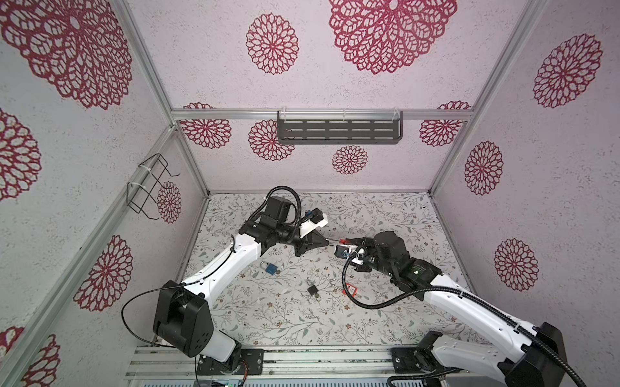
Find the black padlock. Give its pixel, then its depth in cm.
(313, 289), 90.7 cm
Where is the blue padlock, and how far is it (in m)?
(271, 269), 0.957 m
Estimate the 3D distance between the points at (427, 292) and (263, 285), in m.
0.597
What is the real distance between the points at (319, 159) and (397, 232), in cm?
49.3
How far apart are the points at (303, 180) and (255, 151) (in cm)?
28.1
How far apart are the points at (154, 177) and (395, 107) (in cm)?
91.4
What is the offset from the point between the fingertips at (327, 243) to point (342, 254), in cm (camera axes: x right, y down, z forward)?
3.0, 1.7, -10.9
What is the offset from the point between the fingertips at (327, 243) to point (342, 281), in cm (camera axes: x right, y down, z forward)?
2.9, 8.5, -12.3
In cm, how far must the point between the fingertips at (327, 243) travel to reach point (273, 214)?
21.0
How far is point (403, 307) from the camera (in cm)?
87.1
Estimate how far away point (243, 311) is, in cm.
86.3
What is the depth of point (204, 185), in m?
1.222
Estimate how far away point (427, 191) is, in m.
1.272
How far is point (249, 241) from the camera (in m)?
0.559
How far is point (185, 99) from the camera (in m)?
0.908
